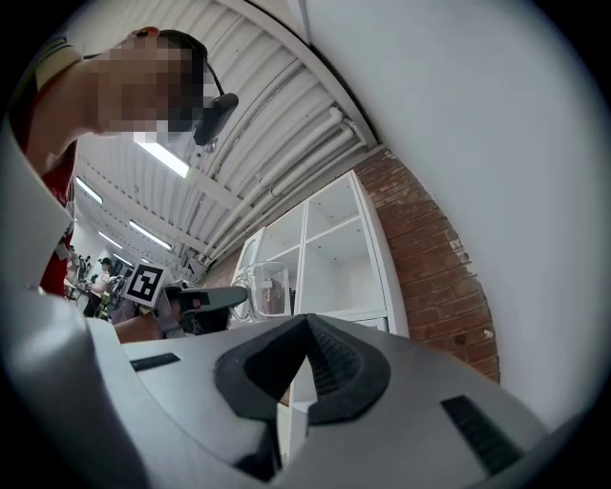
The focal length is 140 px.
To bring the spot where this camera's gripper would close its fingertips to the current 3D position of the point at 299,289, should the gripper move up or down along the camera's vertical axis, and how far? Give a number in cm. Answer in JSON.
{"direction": "down", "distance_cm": 11.7}

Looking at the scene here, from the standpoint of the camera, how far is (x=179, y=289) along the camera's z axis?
0.538ft

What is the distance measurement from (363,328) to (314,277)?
0.496 meters

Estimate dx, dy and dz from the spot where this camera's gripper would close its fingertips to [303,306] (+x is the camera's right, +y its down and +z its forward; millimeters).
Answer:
(-5, 163, 359)

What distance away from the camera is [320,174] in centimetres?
128.8

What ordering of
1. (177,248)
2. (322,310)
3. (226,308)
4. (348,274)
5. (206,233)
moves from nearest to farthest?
(226,308) < (322,310) < (348,274) < (206,233) < (177,248)

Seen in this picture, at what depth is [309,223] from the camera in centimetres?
70.3

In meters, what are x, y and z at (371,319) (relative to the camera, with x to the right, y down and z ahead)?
(0.150, 0.177, 0.292)

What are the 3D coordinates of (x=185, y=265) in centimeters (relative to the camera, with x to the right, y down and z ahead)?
(-333.5, 61.9, 327.1)

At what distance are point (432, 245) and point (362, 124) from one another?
116.6 centimetres

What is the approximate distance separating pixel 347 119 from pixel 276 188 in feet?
3.098

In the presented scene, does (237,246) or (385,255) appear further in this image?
(237,246)

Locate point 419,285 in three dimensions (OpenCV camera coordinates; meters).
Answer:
(0.453, 0.170, 0.480)

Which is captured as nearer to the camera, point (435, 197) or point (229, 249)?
point (435, 197)

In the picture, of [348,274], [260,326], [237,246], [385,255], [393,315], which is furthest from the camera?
[237,246]

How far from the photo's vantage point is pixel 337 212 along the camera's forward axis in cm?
83.6

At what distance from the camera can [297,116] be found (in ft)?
3.846

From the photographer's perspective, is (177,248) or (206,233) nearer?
(206,233)

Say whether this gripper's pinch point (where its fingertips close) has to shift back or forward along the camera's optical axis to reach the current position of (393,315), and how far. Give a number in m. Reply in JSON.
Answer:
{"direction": "forward", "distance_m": 0.162}

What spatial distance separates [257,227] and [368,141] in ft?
5.516

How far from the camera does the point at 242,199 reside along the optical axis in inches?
79.05

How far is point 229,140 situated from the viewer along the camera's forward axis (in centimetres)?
131.1

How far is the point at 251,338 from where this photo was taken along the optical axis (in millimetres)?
70

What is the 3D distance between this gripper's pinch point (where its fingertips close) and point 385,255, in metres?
0.412

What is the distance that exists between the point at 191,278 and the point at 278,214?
3470 millimetres

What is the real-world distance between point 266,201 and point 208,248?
175.9 centimetres

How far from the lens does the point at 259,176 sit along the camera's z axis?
4.587 ft
